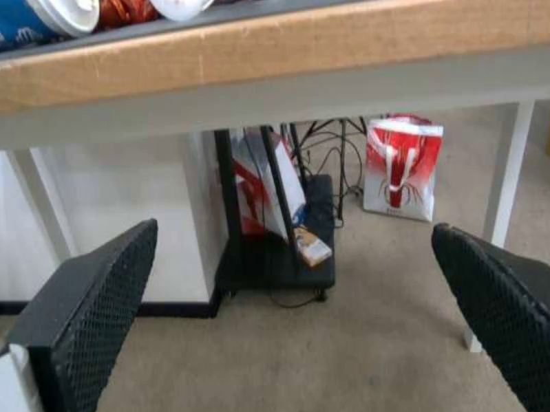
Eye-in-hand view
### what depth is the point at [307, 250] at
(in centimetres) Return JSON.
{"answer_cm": 116.6}

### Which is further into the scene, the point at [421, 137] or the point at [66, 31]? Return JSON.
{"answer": "point at [421, 137]"}

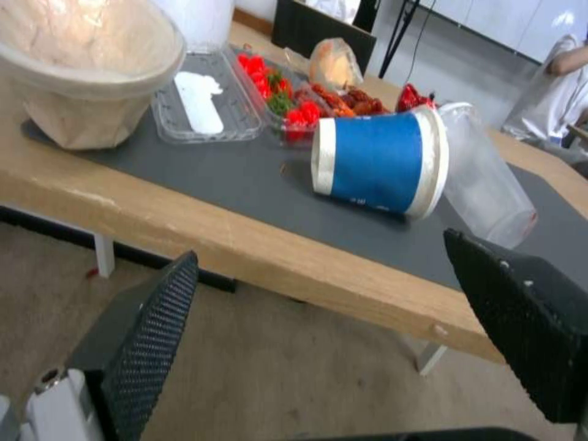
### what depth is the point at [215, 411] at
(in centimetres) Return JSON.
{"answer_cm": 84.3}

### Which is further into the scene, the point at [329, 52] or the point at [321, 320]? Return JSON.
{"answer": "point at [321, 320]"}

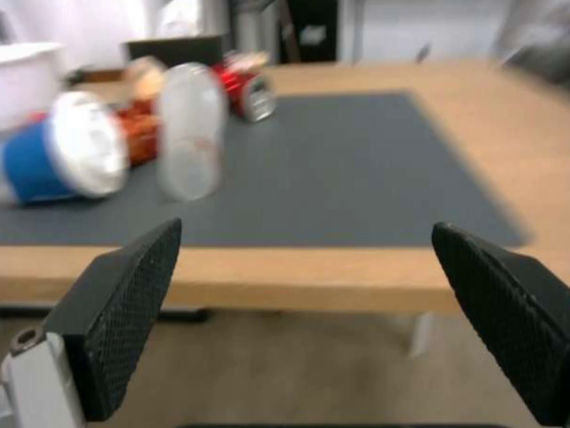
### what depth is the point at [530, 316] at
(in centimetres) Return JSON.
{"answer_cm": 7.7}

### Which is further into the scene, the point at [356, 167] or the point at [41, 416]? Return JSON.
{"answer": "point at [356, 167]"}

